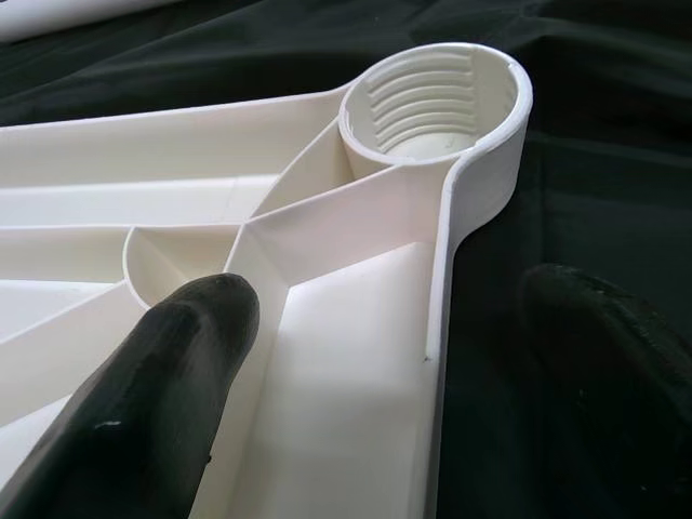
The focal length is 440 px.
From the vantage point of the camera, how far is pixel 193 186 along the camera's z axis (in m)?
0.199

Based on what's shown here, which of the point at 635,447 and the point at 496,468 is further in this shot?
the point at 496,468

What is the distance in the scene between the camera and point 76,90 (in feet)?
0.854

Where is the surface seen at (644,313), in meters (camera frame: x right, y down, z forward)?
(0.047, 0.009, 0.069)

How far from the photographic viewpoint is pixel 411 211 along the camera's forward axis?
132 mm

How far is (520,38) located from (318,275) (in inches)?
4.81

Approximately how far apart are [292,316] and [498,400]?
0.215ft

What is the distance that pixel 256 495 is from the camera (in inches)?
4.19

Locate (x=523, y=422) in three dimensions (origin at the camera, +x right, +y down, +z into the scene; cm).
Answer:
(3.9, 3.8, 9.8)

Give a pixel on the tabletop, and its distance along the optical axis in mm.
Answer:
(357,314), 131 mm

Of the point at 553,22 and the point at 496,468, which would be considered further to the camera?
the point at 553,22

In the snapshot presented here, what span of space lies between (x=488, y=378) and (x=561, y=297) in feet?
0.114

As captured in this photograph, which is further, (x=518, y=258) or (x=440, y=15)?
(x=440, y=15)

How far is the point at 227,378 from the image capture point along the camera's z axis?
0.085 m

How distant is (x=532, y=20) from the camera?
0.571 feet

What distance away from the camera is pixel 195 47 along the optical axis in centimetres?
24.7

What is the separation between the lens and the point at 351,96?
14.4 cm

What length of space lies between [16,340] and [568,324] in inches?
6.09
